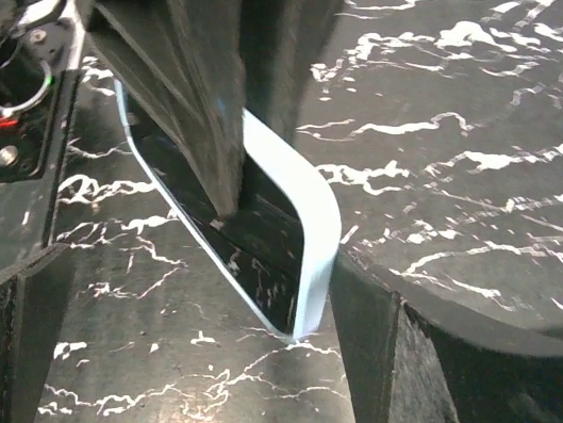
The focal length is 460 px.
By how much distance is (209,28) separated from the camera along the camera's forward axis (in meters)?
0.10

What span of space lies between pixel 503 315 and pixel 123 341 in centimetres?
25.2

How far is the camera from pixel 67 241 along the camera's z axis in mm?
356

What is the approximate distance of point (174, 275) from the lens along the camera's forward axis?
0.34 m

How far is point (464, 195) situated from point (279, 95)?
0.25m

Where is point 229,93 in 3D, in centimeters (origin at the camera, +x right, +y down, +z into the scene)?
(-1.4, -3.2, 12.2)

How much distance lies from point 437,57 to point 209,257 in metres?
0.25

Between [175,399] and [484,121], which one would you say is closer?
[175,399]

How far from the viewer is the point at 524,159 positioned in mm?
356

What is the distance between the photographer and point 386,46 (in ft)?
1.35

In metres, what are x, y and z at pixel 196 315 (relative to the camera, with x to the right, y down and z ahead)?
(-0.061, 0.074, 0.323)

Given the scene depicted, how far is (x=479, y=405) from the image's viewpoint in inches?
2.71

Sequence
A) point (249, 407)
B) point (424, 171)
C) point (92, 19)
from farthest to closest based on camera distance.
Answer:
1. point (424, 171)
2. point (249, 407)
3. point (92, 19)

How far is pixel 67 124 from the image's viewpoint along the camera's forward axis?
16.14 inches

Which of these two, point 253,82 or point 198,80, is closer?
point 198,80

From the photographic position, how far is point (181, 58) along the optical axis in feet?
0.44

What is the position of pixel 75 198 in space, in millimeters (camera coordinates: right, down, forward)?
(-175, -11, 373)

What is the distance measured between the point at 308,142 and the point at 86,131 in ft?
0.66

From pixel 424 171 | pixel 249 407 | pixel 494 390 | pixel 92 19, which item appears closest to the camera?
pixel 494 390

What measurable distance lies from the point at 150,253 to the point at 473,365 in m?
0.30

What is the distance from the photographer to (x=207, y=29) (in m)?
0.10

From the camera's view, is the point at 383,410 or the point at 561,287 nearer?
the point at 383,410

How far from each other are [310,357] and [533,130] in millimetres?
235
